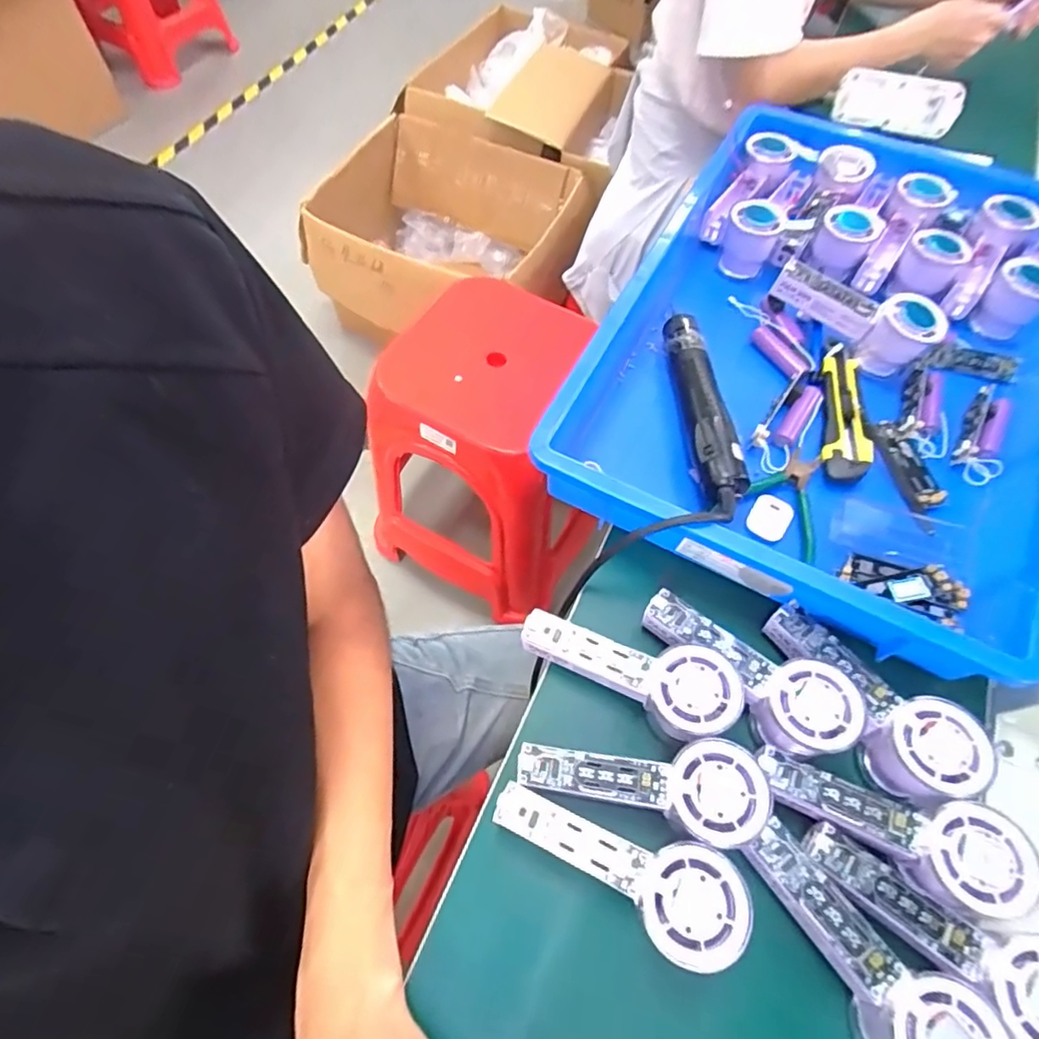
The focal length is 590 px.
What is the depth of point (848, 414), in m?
0.523
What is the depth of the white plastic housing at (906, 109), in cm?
74.5
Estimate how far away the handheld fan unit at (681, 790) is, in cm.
36.9
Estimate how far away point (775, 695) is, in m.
0.386
